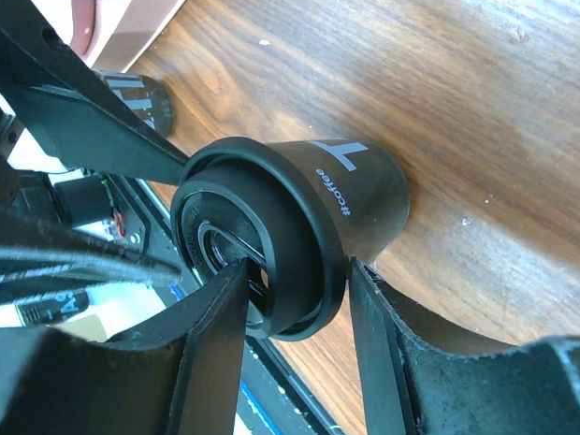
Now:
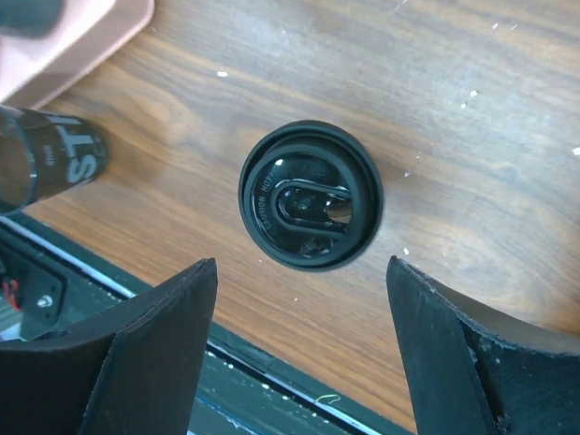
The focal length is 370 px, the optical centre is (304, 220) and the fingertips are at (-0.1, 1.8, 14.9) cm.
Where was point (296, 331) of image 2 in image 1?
[312, 354]
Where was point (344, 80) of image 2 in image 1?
[398, 65]
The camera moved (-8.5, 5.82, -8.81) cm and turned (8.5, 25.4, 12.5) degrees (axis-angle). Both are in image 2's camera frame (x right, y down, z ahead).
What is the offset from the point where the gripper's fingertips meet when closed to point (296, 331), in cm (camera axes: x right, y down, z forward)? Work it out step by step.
Same point in image 1: (312, 354)
Lens distortion: small
With the camera's turn undone = (312, 354) rotated by (-8.5, -25.4, -12.5) degrees = (175, 448)
Shift in x = 175 − 296 = -121 px
Pixels from centre = 175 − 304 = -129 px
Depth = (focal length × move right − pixels from centre × move ahead) ÷ shift = (370 × (-8.5) − (-129) × (-8.81)) ÷ (-121) = (-3145 − 1136.49) ÷ (-121) = -4281.49 ÷ (-121) = 35.4 cm
Right of the camera = (x − centre x) × depth ÷ focal length = (296 − 304) × 35.4 ÷ 370 = -0.8 cm
Down from the camera = (y − centre y) × depth ÷ focal length = (331 − 220) × 35.4 ÷ 370 = 10.6 cm
From the fingertips = (right, down, depth) − fingertips = (-0.8, 10.6, 35.4) − (-0.1, 1.8, 14.9) = (-0.7, 8.8, 20.5) cm
If I closed now, would that point be between the fingertips? no
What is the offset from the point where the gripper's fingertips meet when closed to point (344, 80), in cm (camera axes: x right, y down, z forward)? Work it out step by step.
Same point in image 1: (398, 65)
Lens distortion: small
With the camera's turn undone = (398, 65) rotated by (-8.5, -25.4, -12.5) degrees = (203, 128)
Shift in x = 203 − 344 = -141 px
Pixels from centre = 203 − 304 = -101 px
Depth = (focal length × move right − pixels from centre × move ahead) ÷ shift = (370 × (-8.5) − (-101) × (-8.81)) ÷ (-141) = (-3145 − 889.81) ÷ (-141) = -4034.81 ÷ (-141) = 28.6 cm
Right of the camera = (x − centre x) × depth ÷ focal length = (344 − 304) × 28.6 ÷ 370 = 3.1 cm
Down from the camera = (y − centre y) × depth ÷ focal length = (80 − 220) × 28.6 ÷ 370 = -10.8 cm
From the fingertips = (right, down, depth) − fingertips = (3.1, -10.8, 28.6) − (-0.1, 1.8, 14.9) = (3.2, -12.6, 13.7) cm
If I closed now, would that point be between the fingertips? no
